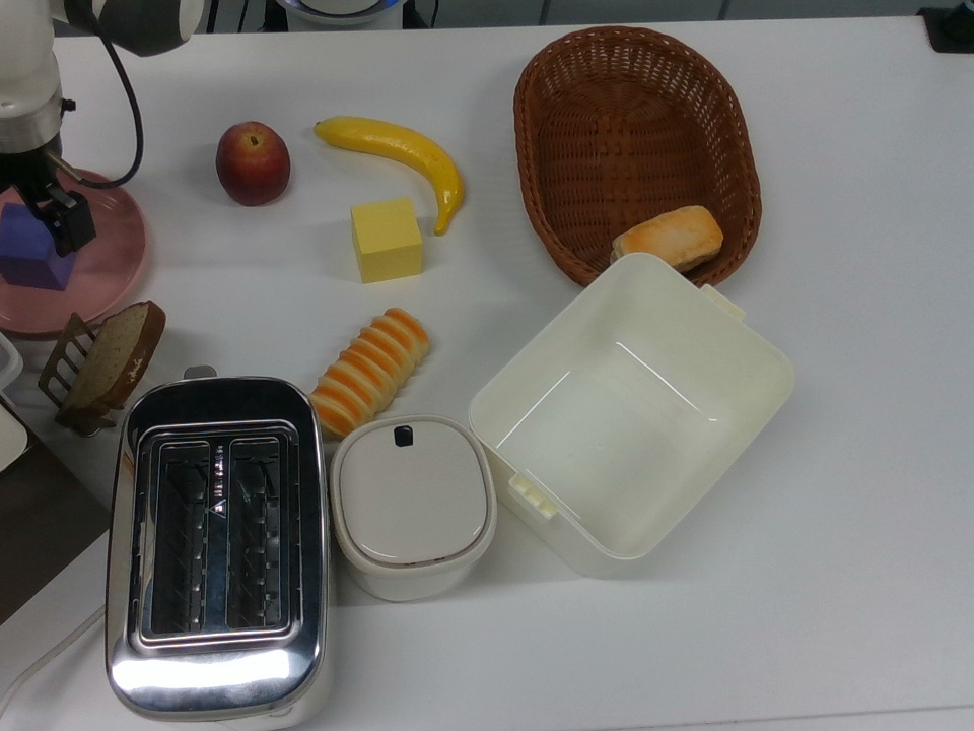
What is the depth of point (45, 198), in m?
0.803
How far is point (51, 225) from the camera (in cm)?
83.5
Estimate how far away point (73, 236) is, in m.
0.825
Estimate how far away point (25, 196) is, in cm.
81.0
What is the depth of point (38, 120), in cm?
70.6
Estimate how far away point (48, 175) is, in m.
0.786
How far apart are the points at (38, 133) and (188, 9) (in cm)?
15.7
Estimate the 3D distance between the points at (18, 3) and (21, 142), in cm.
13.8
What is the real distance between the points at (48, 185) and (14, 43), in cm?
18.9
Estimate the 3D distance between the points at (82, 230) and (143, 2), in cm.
25.5
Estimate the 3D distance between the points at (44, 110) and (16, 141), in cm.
3.6
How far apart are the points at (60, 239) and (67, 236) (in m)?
0.025
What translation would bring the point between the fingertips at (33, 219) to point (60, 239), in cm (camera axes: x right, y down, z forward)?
4.5, 2.6, -5.0
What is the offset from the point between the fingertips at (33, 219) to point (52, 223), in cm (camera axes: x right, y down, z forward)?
4.2, 1.3, -6.0
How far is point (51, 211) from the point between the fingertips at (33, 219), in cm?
7.7
